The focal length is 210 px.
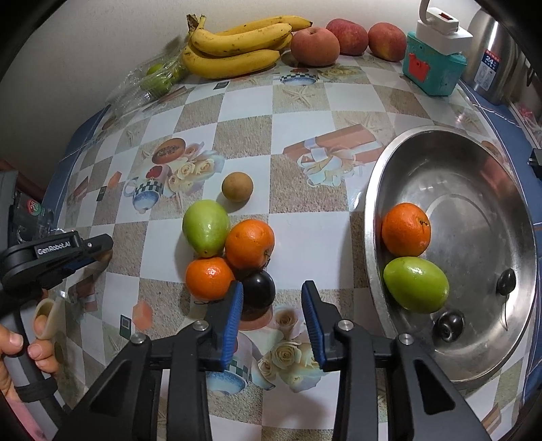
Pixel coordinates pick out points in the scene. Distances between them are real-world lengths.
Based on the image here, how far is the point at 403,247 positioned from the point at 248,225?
0.11 m

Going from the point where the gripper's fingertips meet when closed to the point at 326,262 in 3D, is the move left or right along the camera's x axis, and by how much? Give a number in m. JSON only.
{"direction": "right", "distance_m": 0.042}

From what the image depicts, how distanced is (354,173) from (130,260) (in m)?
0.25

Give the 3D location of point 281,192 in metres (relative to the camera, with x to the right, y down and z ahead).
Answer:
(0.010, -0.036, 0.179)

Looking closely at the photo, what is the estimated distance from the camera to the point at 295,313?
148 mm

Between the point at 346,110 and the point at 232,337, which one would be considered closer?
the point at 232,337

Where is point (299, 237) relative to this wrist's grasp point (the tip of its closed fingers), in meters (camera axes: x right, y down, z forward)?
(0.023, -0.033, 0.035)

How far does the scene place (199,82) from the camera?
273mm

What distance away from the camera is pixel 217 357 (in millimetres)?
66

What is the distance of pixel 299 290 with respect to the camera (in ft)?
0.50

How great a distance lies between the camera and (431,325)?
0.392 ft

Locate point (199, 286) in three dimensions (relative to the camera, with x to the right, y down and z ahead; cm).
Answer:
(-4.8, 3.6, 13.4)

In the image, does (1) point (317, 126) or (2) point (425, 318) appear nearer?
(2) point (425, 318)

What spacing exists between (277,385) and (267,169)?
0.19m

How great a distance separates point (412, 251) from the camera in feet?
0.39

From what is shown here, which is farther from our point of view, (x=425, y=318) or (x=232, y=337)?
(x=425, y=318)

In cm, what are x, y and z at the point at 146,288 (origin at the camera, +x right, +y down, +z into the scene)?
(-12.4, 5.5, 17.7)

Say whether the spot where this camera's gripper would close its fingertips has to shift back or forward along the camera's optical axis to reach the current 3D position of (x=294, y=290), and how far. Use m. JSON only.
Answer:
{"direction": "forward", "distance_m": 0.024}

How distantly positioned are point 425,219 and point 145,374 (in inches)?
7.06

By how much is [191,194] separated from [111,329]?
18.5cm

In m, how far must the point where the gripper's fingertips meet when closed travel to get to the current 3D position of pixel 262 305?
0.02

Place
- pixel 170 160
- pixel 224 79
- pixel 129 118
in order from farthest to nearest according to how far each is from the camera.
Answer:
pixel 129 118, pixel 224 79, pixel 170 160

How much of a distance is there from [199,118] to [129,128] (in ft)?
0.55

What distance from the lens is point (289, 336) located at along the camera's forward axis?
143 millimetres

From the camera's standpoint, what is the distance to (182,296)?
168mm

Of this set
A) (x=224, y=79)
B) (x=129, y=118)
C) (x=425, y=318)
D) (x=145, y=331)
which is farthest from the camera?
(x=129, y=118)

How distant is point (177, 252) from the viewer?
182 mm
